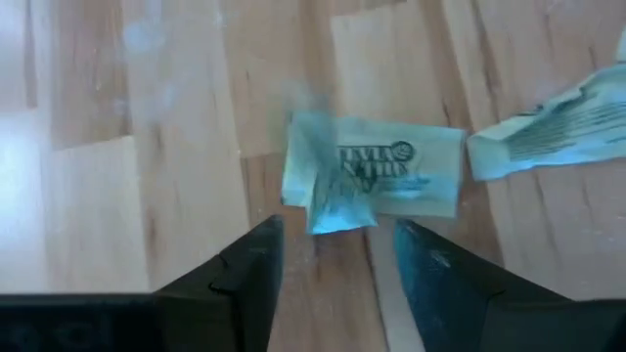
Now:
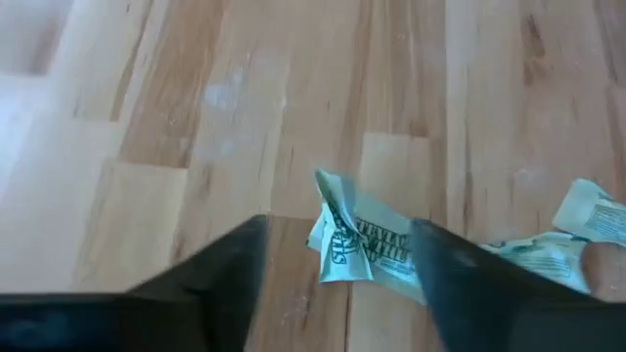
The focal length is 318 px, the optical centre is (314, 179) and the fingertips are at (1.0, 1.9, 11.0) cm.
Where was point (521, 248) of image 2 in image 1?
[566, 105]
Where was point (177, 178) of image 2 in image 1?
[124, 148]
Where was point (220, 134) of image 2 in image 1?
[156, 82]
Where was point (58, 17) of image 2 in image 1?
out of view
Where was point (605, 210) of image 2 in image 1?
out of view
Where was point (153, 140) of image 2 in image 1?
[83, 115]
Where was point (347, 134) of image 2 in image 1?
[309, 27]
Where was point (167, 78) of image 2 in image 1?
[76, 34]
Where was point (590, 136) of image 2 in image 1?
out of view
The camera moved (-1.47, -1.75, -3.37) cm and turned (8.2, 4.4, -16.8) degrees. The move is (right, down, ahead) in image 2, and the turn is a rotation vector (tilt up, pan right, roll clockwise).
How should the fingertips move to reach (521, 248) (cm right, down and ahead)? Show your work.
In image 1: (566, 105)
Lens distortion: small
Corrected for the turn = (566, 105) rotated by (-8.2, -4.4, 16.8) degrees = (531, 221)
Disparity in y = 221 − 248 = -27 px
Pixels from centre = 221 − 179 = 42 px
Depth = (focal length × move down − pixels from centre × move ahead) / disparity = (318 × (-1.75) − 42 × (-3.37)) / (-27) = (-556.5 − (-141.54)) / (-27) = -414.96 / (-27) = 15.4 cm
Right of the camera ≈ 10.2 cm
Down from the camera ≈ 3.4 cm
From the fingertips = (right, down, depth) − fingertips = (10.2, 3.4, 15.4) − (1.0, 1.9, 11.0) = (9.2, 1.5, 4.4) cm
Would the fingertips close on that exact spot? no
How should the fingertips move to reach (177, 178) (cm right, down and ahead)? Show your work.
In image 1: (124, 148)
Lens distortion: small
Corrected for the turn = (124, 148) rotated by (-8.2, -4.4, 16.8) degrees = (104, 134)
Disparity in x = 104 − 177 = -73 px
Pixels from centre = 104 − 314 = -210 px
Depth = (focal length × move right − pixels from centre × move ahead) / disparity = (318 × (-1.47) − (-210) × (-3.37)) / (-73) = (-467.46 − 707.7) / (-73) = -1175.16 / (-73) = 16.1 cm
Right of the camera = (x − centre x) × depth / focal length = (177 − 314) × 16.1 / 318 = -6.9 cm
Down from the camera = (y − centre y) × depth / focal length = (178 − 179) × 16.1 / 318 = -0.1 cm
From the fingertips = (right, down, depth) − fingertips = (-6.9, -0.1, 16.1) − (1.0, 1.9, 11.0) = (-7.9, -2.0, 5.1) cm
Would the fingertips close on that exact spot? no
